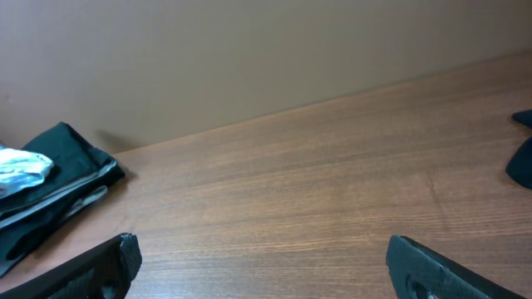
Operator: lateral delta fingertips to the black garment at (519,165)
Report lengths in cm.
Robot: 27.8 cm to the right or so.
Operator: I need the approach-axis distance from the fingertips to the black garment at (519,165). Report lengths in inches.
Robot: Around 7.4 in to go.
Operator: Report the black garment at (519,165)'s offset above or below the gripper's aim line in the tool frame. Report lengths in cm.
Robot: It's 6.7 cm down in the gripper's frame.
